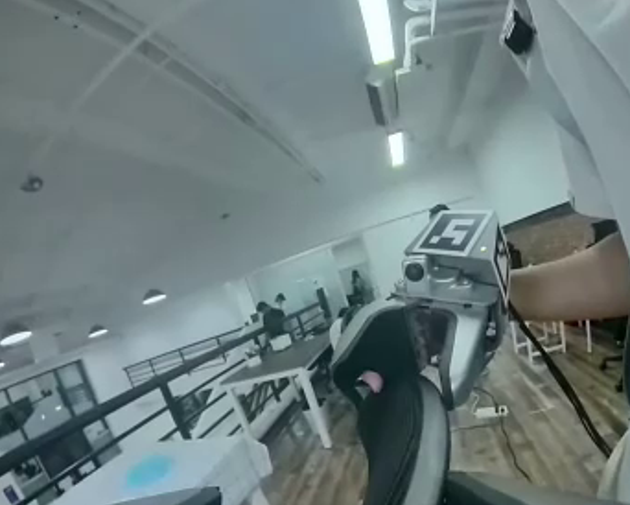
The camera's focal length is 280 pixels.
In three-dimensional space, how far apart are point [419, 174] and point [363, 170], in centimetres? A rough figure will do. Around 111 centimetres, point to point.
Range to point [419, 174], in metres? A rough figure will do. Close to 5.62 metres.
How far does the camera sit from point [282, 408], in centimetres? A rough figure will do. Point [282, 408] sits about 281 centimetres away.
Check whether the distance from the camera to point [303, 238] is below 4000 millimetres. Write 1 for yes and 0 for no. 0
